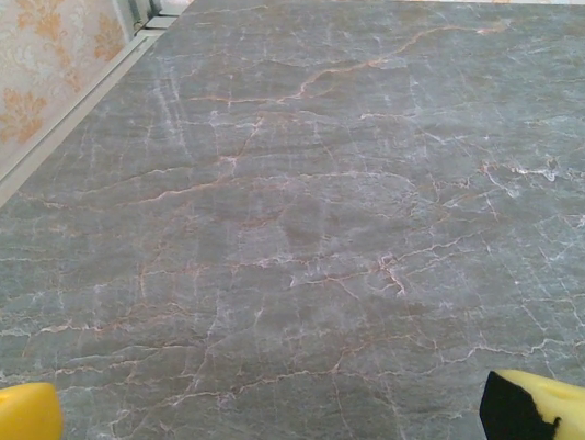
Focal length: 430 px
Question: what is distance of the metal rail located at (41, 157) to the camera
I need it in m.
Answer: 0.273 m

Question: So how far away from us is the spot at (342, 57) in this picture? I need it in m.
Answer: 0.333 m

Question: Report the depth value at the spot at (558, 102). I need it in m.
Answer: 0.279 m

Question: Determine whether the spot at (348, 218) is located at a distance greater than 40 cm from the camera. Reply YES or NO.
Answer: NO

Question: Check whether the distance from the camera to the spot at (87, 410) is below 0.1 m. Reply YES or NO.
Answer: NO

